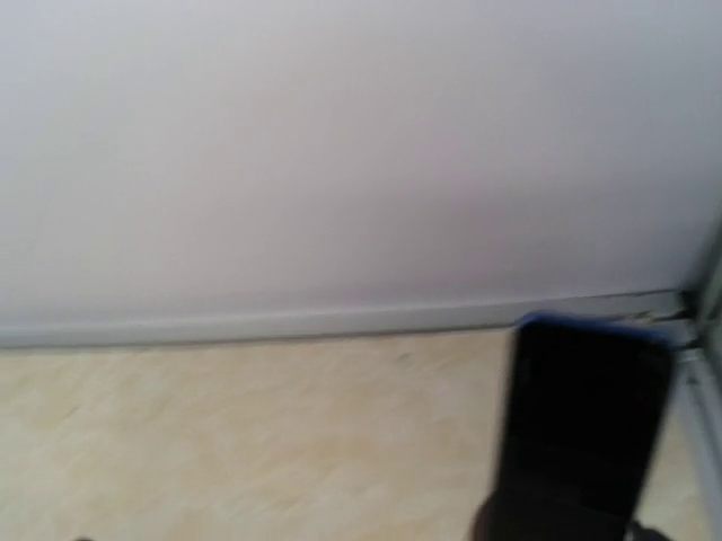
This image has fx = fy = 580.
Which is at less depth: the spot at <528, 76> or the spot at <265, 511>?

The spot at <528, 76>.

Is the spot at <432, 469> further away from the camera than the spot at <624, 38>?

Yep.

Give me the range from the camera to the spot at <619, 123>. A rough figure will do.

About 34 cm.

Quick one: depth of the spot at <575, 126>? A rough figure will do.

About 34 cm.

Based on this photo, what's the distance between the spot at <528, 76> and the spot at <624, 38>? A rough figure will do.

About 6 cm.

